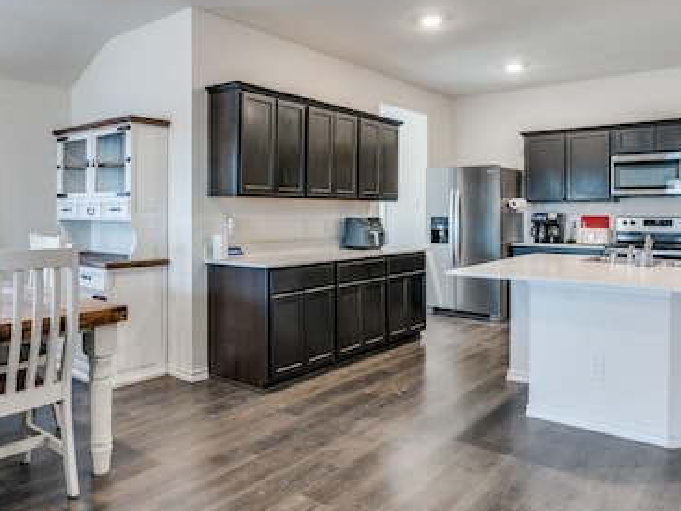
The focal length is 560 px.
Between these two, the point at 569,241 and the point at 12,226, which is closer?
the point at 12,226

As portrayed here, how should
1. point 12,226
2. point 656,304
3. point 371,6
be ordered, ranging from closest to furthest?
point 656,304 → point 371,6 → point 12,226

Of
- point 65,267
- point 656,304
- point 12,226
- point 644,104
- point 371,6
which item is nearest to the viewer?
point 65,267

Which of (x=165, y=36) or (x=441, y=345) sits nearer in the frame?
(x=165, y=36)

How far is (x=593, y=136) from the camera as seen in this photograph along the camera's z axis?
6452 millimetres

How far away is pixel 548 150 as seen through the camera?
673 cm

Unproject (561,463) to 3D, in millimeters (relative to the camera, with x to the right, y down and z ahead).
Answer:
(1120, 1059, 3164)

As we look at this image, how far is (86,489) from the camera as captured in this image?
2.62m

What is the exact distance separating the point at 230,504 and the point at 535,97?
618 cm

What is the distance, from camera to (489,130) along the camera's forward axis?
7.46 m

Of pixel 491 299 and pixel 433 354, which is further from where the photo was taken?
pixel 491 299

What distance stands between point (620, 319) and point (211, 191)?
285 centimetres

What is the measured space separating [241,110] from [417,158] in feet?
12.1

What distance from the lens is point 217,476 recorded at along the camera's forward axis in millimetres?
2819

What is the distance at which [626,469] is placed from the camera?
10.3 feet

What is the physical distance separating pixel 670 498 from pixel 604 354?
936 mm

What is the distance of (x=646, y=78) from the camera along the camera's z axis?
6435 millimetres

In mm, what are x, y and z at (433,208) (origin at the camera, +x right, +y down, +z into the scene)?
(1107, -595, 7004)

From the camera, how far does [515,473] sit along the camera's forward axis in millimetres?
3025

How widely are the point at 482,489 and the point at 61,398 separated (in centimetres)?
200

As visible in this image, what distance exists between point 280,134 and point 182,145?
0.78 metres

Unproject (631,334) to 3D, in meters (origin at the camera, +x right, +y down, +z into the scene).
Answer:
(1.66, 0.44, 3.53)

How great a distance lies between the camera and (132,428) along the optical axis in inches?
132
